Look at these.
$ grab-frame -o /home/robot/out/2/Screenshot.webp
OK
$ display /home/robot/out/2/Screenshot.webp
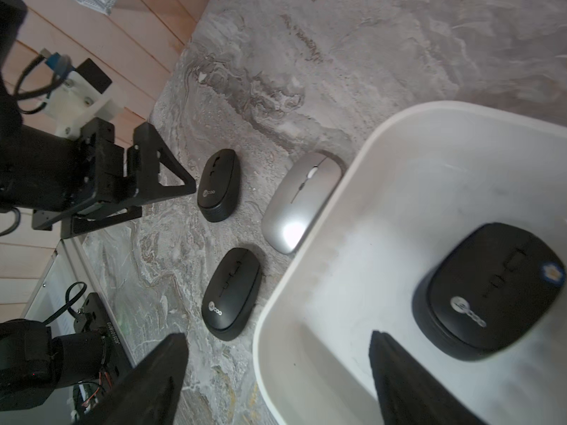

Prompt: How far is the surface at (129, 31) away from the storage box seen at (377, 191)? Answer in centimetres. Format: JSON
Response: {"estimate_cm": 52.9}

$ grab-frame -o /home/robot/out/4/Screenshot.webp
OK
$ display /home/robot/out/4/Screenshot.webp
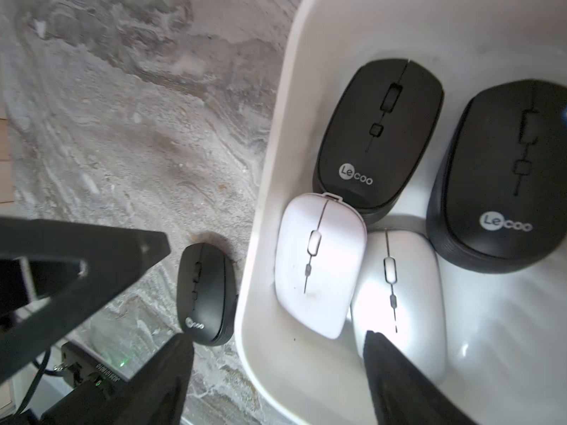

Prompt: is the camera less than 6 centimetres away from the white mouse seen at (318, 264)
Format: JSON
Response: {"estimate": false}

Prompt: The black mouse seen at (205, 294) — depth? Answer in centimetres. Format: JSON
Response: {"estimate_cm": 21.5}

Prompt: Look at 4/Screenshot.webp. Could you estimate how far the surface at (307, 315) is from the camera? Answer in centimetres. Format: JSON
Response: {"estimate_cm": 17.5}

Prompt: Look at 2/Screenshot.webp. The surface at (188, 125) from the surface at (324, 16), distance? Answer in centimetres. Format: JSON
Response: {"estimate_cm": 26.1}

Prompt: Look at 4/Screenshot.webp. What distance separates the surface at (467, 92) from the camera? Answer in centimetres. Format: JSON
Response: {"estimate_cm": 14.5}

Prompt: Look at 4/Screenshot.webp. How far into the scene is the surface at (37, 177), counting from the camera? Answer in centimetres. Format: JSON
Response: {"estimate_cm": 33.4}

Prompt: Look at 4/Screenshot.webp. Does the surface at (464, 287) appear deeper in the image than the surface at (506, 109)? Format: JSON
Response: {"estimate": true}

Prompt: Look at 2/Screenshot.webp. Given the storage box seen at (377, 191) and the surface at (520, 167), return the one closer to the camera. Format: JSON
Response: {"estimate": "surface at (520, 167)"}

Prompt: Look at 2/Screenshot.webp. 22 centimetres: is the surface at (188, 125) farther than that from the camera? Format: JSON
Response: {"estimate": true}

